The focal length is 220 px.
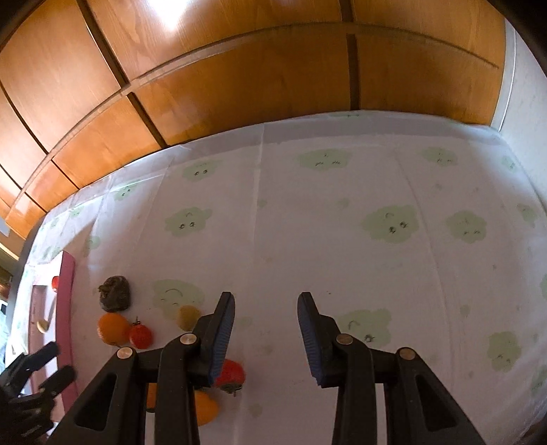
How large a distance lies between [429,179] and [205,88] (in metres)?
0.363

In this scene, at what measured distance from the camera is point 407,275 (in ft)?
0.542

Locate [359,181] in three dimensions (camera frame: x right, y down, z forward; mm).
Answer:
(100, -49, 236)

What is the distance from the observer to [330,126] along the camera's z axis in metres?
0.306

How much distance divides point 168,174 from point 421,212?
362mm

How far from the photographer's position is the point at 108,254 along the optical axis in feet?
0.827

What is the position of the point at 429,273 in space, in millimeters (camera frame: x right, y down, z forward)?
(147, 44, 160)

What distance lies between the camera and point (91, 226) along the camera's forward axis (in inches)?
12.02

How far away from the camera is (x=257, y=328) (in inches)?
6.55

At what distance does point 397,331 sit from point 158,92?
471 millimetres

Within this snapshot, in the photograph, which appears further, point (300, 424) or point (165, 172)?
point (165, 172)

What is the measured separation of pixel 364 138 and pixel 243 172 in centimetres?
17.9

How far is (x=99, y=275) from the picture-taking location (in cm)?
23.4

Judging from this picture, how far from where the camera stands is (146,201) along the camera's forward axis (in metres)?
0.296

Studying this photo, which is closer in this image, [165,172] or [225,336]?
[225,336]

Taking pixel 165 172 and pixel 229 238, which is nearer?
pixel 229 238

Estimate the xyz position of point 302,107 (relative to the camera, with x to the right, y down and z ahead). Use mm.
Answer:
(50, -199, 335)

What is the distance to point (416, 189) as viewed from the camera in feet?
0.703

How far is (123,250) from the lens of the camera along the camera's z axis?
0.249 metres

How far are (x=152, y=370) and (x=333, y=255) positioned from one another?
0.171m

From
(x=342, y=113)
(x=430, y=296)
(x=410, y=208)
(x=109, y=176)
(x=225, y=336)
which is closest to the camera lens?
(x=225, y=336)

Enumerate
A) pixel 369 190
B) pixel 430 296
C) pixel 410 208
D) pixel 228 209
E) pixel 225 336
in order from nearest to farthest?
pixel 225 336, pixel 430 296, pixel 410 208, pixel 369 190, pixel 228 209

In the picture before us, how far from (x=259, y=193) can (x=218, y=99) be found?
20.7 centimetres
